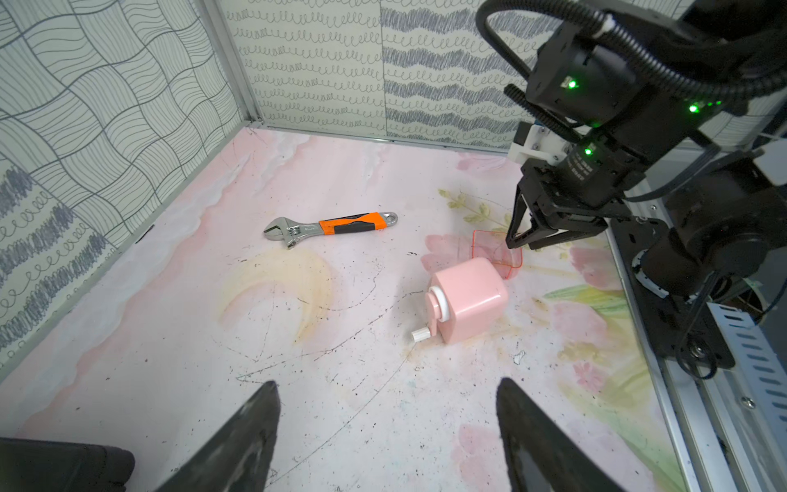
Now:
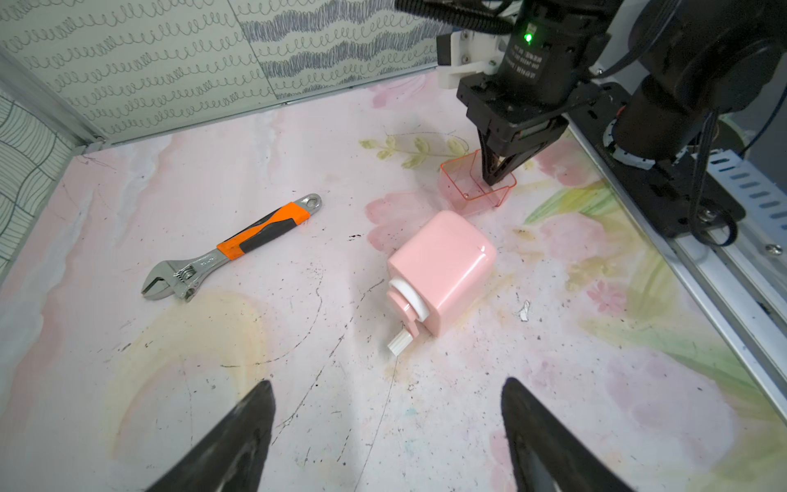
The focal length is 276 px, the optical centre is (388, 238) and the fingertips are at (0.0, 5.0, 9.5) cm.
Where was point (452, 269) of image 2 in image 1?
[474, 295]
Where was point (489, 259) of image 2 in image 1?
[503, 300]
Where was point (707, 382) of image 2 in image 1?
[645, 471]
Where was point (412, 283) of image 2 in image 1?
[445, 291]
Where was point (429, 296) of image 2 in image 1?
[453, 304]
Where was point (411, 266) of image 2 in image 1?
[447, 279]
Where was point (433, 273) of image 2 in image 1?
[461, 290]
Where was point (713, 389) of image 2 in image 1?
[648, 478]
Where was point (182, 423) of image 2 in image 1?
[263, 322]
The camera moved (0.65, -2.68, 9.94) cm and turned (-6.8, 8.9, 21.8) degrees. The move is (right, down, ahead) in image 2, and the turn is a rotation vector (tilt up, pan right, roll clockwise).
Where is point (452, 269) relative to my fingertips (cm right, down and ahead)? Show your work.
Match in image 1: (474, 295)
Lens distortion: small, but non-square pixels can throw off triangulation
Estimated depth ≈ 18.3 cm
Right of the camera ≈ 4.3 cm
Down from the camera ≈ 1.9 cm
From the fingertips = (right, down, depth) − fingertips = (4.3, 1.9, 18.3) − (0.0, 5.0, 9.5) = (4.3, -3.1, 8.8) cm
Between the fingers? no
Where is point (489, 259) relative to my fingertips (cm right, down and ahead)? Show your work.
Match in image 1: (503, 300)
Lens distortion: small, but non-square pixels can throw off triangulation
Estimated depth ≈ 18.7 cm
Right of the camera = (x − centre x) × depth / focal length = (489 − 388) × 18.7 / 276 = 6.8 cm
Down from the camera = (y − centre y) × depth / focal length = (259 − 238) × 18.7 / 276 = 1.4 cm
From the fingertips = (right, down, depth) − fingertips = (6.8, 1.4, 18.7) − (0.0, 5.0, 9.5) = (6.8, -3.6, 9.2) cm
Between the fingers? no
